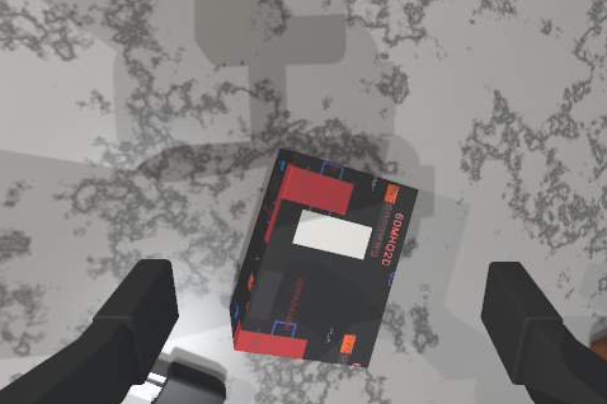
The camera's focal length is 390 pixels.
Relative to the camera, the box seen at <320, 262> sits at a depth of 0.168m.
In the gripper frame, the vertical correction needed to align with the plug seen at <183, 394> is 0.088m down.
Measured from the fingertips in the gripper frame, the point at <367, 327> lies 0.016m to the right, 0.056m down and 0.044m forward.
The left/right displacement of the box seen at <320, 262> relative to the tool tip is 0.005m to the left.
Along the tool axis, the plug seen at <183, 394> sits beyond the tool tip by 0.038m.
